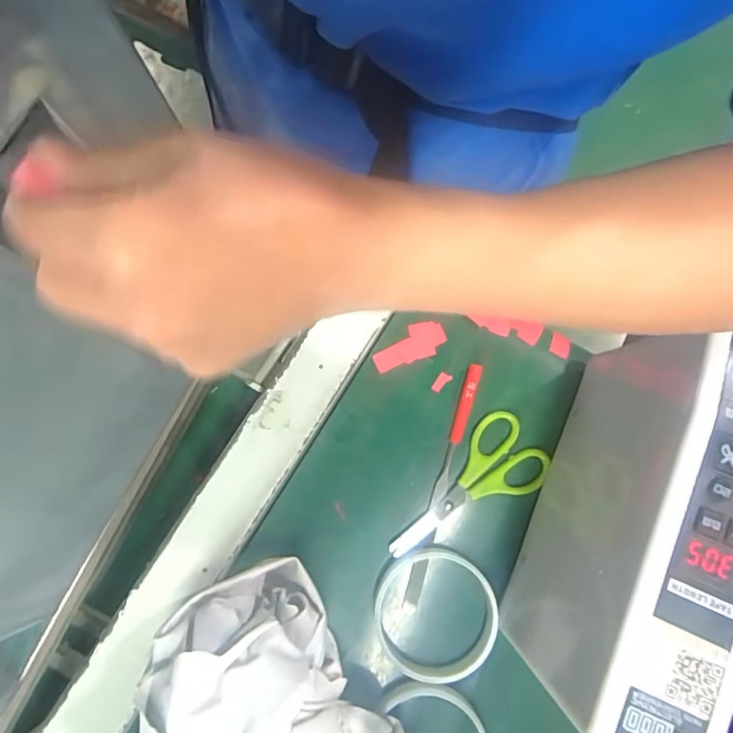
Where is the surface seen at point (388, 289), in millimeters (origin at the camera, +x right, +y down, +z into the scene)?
(7, -24, 154)

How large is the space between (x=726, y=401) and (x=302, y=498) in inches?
10.55

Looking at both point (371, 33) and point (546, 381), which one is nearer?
point (371, 33)

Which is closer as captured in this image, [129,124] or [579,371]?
[129,124]

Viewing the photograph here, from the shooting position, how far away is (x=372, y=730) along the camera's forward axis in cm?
30.9

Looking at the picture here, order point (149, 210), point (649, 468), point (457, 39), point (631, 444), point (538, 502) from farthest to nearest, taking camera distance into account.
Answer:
point (538, 502) > point (631, 444) > point (649, 468) > point (457, 39) > point (149, 210)

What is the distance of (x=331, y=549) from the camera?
1.179 ft

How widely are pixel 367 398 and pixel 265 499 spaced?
0.345ft

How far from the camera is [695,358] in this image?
0.242m

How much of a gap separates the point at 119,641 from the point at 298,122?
0.366 metres

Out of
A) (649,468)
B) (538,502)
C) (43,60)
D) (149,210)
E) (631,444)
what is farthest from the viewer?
(538,502)

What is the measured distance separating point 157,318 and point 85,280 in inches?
0.99

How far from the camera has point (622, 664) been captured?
0.212 m

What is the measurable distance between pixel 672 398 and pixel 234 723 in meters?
0.281

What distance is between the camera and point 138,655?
34.1 cm

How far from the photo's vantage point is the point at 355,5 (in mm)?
192

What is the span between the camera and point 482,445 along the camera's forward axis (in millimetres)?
369

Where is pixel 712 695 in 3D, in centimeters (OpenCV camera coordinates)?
(14.7, 13.9, 21.0)

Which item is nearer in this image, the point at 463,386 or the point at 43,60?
the point at 43,60

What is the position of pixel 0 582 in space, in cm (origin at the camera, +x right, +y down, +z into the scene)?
(-20.6, 12.1, 27.8)

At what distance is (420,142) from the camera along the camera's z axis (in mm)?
302

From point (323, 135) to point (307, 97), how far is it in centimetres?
2.3

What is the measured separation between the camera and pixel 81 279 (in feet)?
0.453
